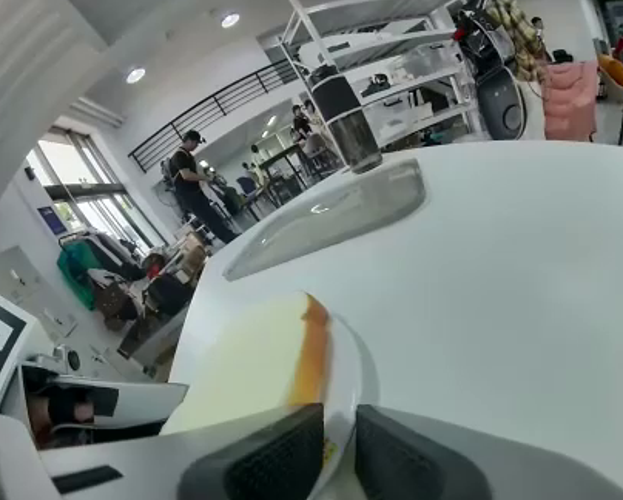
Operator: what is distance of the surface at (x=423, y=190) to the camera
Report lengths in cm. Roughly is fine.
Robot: 27 cm
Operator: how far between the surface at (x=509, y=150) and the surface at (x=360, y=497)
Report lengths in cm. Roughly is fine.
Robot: 42 cm
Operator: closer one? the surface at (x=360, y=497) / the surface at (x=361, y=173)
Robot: the surface at (x=360, y=497)
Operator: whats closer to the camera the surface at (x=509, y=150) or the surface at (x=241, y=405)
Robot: the surface at (x=241, y=405)
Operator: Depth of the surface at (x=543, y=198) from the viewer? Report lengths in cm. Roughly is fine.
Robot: 15 cm
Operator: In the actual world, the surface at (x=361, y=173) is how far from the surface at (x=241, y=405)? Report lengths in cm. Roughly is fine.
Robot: 55 cm
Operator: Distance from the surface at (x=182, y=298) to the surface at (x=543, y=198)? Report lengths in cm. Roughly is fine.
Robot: 281 cm
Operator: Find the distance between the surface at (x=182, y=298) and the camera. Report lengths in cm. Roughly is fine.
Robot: 238 cm
